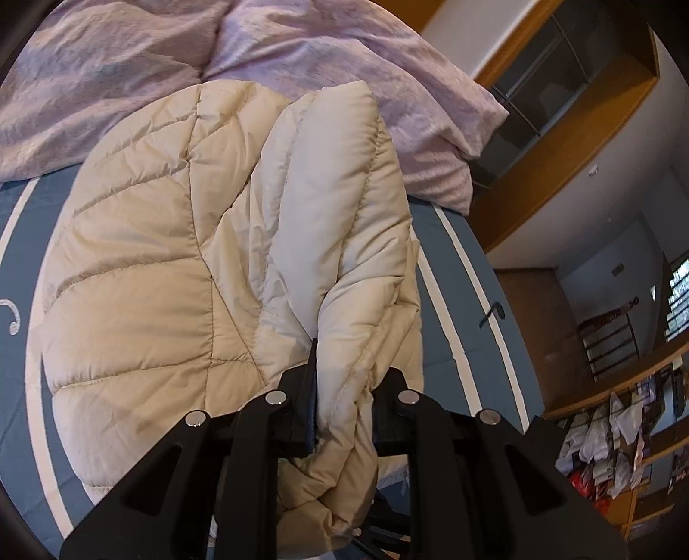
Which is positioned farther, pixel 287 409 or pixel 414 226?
pixel 414 226

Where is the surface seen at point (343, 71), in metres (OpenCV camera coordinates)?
(-0.001, -0.290, 0.287)

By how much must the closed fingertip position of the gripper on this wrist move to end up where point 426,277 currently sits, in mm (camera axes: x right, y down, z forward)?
(129, -39, 273)

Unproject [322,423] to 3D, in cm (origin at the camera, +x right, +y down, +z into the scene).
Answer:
(-0.7, 4.6, 7.6)

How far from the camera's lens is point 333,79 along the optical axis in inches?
11.59

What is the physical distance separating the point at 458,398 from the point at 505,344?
0.18m

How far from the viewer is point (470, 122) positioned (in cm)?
43.1

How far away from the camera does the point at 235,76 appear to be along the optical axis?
0.911 ft

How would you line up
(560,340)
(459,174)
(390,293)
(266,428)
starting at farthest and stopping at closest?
(560,340) > (459,174) > (390,293) > (266,428)

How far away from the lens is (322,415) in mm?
77

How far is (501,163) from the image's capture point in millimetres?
1257

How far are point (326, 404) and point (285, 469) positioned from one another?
3.0 cm

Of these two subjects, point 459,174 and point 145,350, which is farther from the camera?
point 459,174

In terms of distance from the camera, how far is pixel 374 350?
8.7cm

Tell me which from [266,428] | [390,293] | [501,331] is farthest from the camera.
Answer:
[501,331]

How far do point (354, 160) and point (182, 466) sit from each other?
0.11m

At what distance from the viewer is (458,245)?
0.51 metres

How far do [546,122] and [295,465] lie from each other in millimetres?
1707

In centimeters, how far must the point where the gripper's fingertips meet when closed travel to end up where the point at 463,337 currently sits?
31.8

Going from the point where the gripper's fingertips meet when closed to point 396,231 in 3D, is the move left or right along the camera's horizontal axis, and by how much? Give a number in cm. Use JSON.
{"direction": "right", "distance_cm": 2.1}

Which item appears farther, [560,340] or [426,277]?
[560,340]

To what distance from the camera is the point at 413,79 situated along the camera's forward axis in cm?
32.0

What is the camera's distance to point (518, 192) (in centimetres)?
118.8

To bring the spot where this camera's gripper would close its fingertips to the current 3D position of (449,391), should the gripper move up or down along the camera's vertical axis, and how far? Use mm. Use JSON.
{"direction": "down", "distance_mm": 117}

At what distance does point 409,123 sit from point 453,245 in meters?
0.25

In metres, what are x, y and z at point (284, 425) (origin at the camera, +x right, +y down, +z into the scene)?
(-0.017, 0.042, 0.068)

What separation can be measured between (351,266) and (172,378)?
11.6 cm
